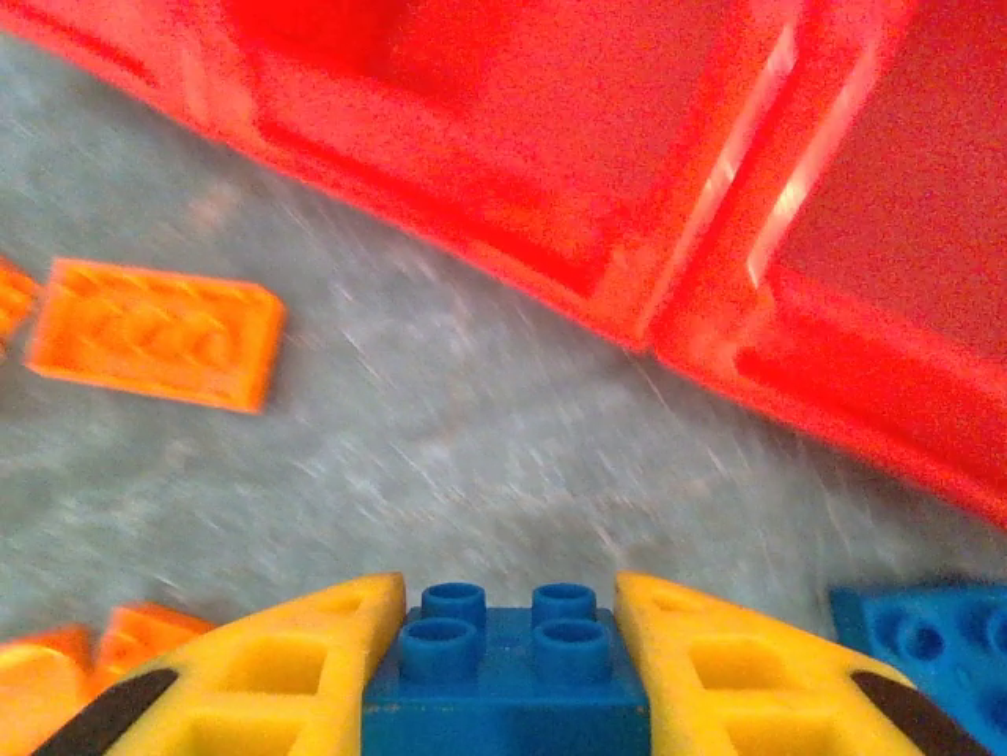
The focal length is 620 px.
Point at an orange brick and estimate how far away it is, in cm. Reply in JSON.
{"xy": [180, 337], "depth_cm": 16.5}
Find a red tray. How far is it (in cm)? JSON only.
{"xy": [752, 188], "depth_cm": 9.9}
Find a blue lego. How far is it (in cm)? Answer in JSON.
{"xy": [477, 681], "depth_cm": 7.0}
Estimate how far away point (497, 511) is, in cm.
15.6
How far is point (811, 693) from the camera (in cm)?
6.0
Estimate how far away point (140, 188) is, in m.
0.189
